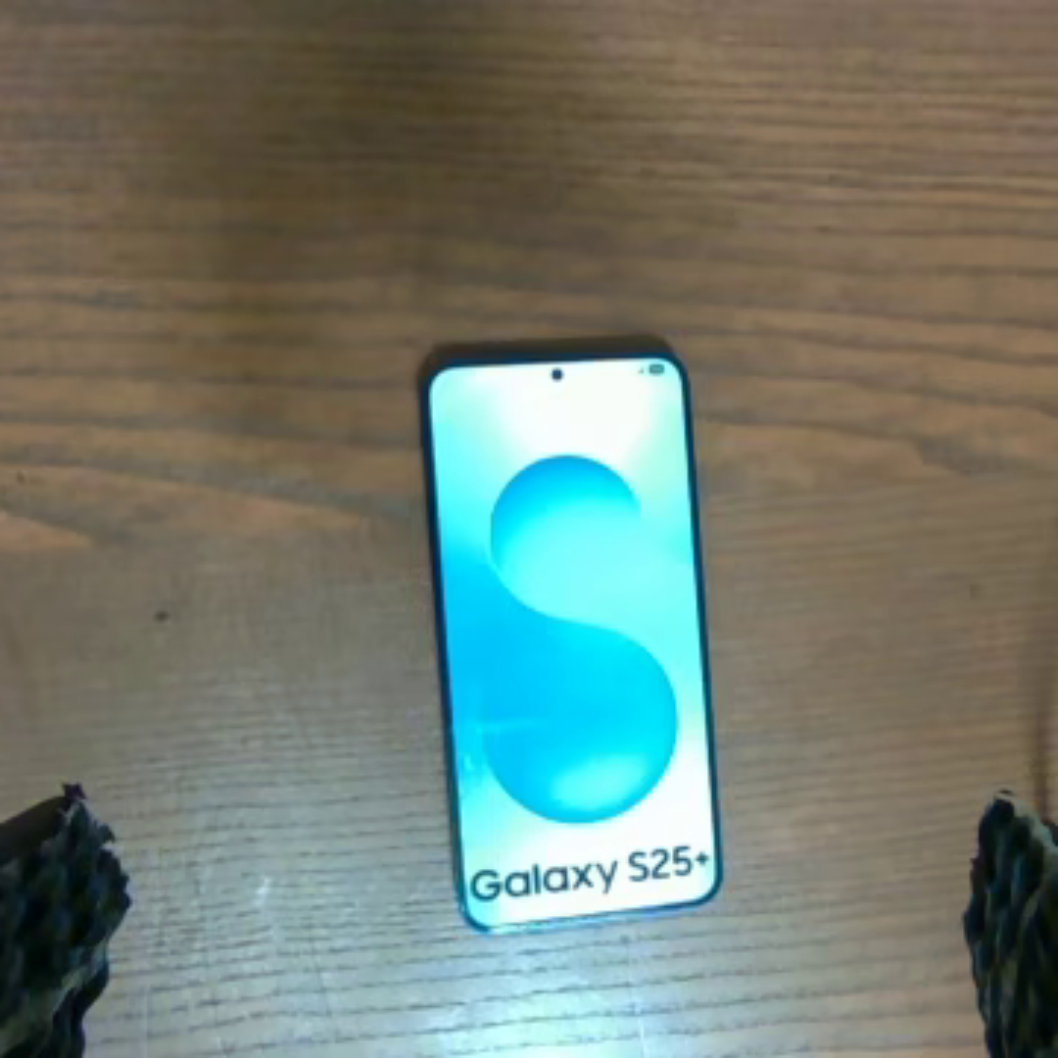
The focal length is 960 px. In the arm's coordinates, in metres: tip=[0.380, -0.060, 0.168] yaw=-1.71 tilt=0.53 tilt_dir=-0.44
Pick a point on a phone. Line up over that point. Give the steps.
Phone: at (556, 415)
Spot straight below the gripper: (443, 684)
Offset right in the picture: about 0.030 m
Offset up in the picture: about 0.074 m
Picture right, in the arm's axes = (cos(yaw), sin(yaw)) = (cos(-1.71), sin(-1.71)) = (-0.139, -0.990)
Picture up, in the arm's axes = (-sin(yaw), cos(yaw)) = (0.990, -0.139)
Move = offset right * picture right + offset up * picture up = 0.030 * (-0.139, -0.990) + 0.074 * (0.990, -0.139) = (0.069, -0.040) m
Goal = tip + move = (0.380, -0.060) + (0.069, -0.040) = (0.449, -0.100) m
Distance to move = sqrt(0.069^2 + (-0.040)^2) = 0.080 m
Lined up before the move (within 0.02 m)? 0.080 >= 0.02, so no
